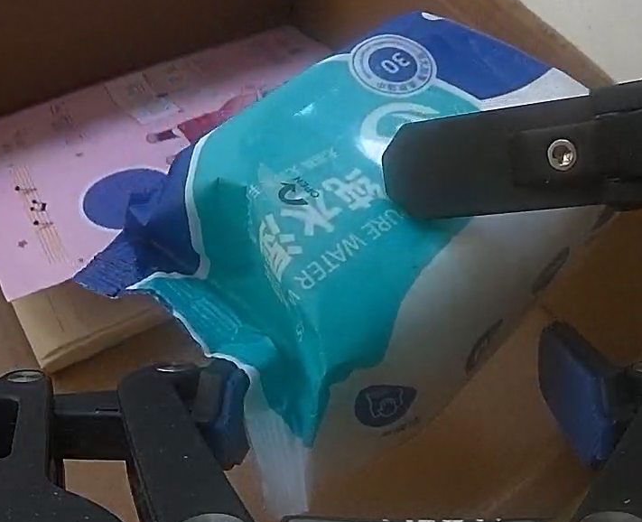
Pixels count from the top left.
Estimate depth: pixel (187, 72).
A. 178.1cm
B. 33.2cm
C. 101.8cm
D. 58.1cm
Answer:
B
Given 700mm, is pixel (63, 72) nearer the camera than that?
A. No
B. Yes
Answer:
B
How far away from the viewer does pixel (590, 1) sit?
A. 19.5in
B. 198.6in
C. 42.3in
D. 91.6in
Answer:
A
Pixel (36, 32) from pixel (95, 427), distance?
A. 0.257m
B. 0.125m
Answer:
A
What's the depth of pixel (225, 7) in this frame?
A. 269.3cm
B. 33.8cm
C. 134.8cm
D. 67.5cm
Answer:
B
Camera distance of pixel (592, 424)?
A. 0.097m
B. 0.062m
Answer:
A
